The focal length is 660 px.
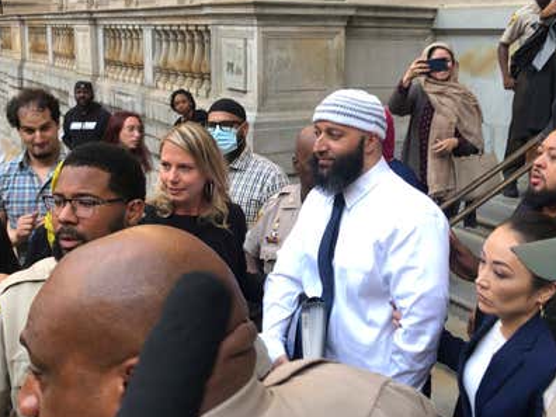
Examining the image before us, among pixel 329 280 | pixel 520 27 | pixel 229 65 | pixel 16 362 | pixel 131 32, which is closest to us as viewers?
pixel 16 362

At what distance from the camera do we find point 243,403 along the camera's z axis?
0.98 meters

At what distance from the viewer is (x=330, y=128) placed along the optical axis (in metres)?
2.89

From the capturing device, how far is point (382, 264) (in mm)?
2668

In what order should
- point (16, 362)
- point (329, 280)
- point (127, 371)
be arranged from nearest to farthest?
1. point (127, 371)
2. point (16, 362)
3. point (329, 280)

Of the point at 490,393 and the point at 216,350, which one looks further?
the point at 490,393

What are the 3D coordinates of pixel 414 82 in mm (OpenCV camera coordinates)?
(1203, -1110, 5694)

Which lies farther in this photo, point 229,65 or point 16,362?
point 229,65

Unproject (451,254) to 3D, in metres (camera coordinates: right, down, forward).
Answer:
(0.85, 0.23, 3.22)

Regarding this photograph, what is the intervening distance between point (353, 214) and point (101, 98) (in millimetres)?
9692

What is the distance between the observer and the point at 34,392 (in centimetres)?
112

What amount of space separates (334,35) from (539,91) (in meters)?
2.48

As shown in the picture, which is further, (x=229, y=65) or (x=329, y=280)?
(x=229, y=65)

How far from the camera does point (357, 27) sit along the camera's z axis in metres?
7.58

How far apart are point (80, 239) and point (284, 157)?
5049 millimetres

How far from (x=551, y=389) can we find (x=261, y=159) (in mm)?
3108

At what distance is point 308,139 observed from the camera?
3687 mm

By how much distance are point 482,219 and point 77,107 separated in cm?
487

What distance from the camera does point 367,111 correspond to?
2.85 metres

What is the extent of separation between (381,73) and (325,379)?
7.05 metres

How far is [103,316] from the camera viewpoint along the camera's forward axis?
3.60ft

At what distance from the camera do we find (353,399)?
113cm

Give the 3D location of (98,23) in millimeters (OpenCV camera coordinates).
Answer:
(-3224, -3344, 11837)
